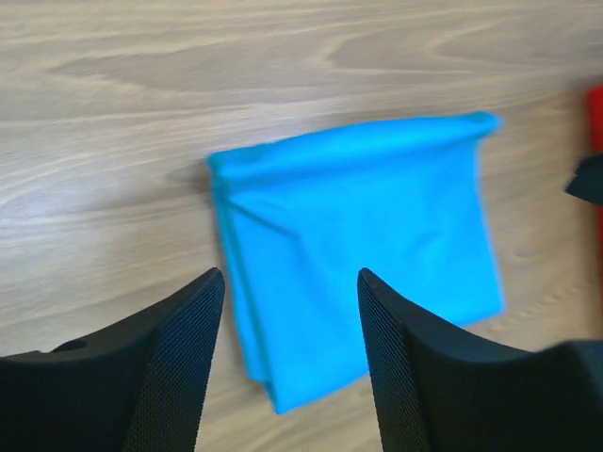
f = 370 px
How much more remote from the camera is point (x=246, y=379) than point (x=394, y=420), in mm? Just the number. 187
Can you tell how far point (x=64, y=33) is from the camera, in mm? Just the number. 217
Which of these is closer to the viewer: point (x=418, y=405) or point (x=272, y=225)? point (x=418, y=405)
Point (x=337, y=75) closer than point (x=568, y=73)? Yes.
Work out how far point (x=64, y=33) is from point (x=394, y=420). In mm, please. Just the number. 265
how far point (x=568, y=73) from point (x=337, y=75)
In mm, please. Just the number. 303
